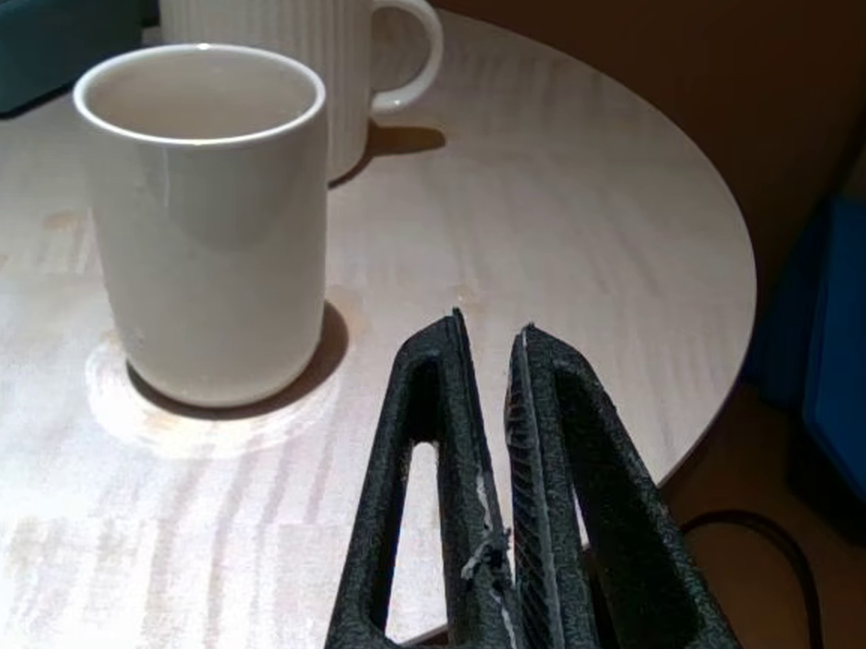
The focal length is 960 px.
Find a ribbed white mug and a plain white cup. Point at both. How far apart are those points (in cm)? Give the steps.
Ribbed white mug: pixel (279, 14), depth ≈ 38.6 cm
Plain white cup: pixel (209, 221), depth ≈ 26.6 cm
Gap across the image ≈ 10.4 cm
Depth gap = 38.6 - 26.6 = 12.0 cm
Distance = sqrt(gap across the image^2 + depth gap^2) = sqrt(10.4^2 + 12.0^2) = 15.9 cm
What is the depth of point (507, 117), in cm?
52.6
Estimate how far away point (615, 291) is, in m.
0.388
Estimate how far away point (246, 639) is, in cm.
25.8
